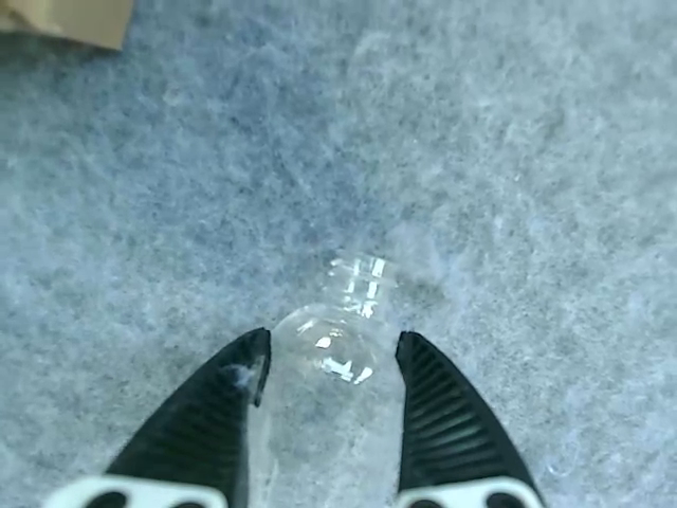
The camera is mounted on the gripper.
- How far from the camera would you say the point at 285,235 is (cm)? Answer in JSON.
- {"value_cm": 13.0}
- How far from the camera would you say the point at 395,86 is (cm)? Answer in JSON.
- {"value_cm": 12.1}
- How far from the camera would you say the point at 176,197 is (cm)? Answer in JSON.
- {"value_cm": 12.5}
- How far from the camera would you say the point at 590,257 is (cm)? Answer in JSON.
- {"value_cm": 14.1}
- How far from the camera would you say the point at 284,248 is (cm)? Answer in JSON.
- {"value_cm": 13.2}
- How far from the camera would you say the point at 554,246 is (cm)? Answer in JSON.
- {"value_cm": 13.9}
